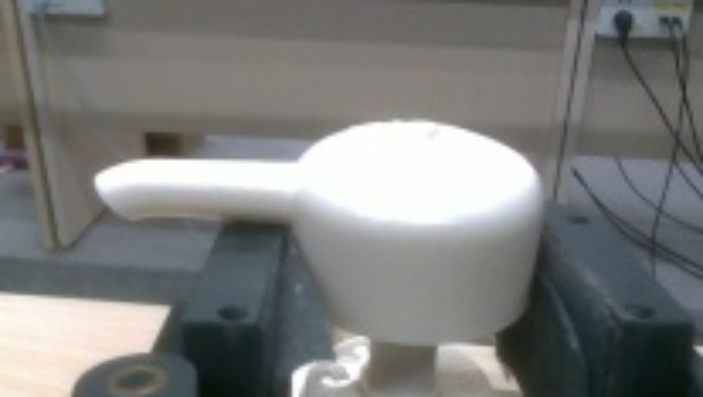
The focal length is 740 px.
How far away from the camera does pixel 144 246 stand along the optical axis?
181.5cm

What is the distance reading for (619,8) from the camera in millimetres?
1352

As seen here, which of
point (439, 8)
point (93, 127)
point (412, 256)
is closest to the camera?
point (412, 256)

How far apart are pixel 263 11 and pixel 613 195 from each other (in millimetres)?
910

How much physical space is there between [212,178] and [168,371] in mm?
33

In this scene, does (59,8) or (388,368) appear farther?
(59,8)

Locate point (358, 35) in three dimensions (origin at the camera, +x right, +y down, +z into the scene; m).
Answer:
(0.012, -0.300, 1.365)

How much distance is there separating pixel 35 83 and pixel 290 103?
577 millimetres

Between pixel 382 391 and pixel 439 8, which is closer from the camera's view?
pixel 382 391

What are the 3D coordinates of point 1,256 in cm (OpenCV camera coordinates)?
(-84.1, 13.9, 175.5)

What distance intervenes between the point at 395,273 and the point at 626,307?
25 mm

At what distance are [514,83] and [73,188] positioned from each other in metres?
1.06

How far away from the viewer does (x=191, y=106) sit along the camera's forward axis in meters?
1.49

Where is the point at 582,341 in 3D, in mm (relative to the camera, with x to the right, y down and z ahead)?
(25, 16, 81)

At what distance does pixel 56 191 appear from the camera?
1719mm

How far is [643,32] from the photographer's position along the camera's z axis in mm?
1367

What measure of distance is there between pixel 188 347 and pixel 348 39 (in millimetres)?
1335

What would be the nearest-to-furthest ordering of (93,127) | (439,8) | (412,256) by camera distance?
1. (412,256)
2. (439,8)
3. (93,127)

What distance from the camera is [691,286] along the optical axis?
1.63m

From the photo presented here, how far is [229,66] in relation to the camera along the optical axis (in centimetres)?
143.4

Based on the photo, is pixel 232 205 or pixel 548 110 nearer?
pixel 232 205

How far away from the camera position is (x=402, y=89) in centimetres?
140.6

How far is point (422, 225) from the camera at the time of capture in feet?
0.27
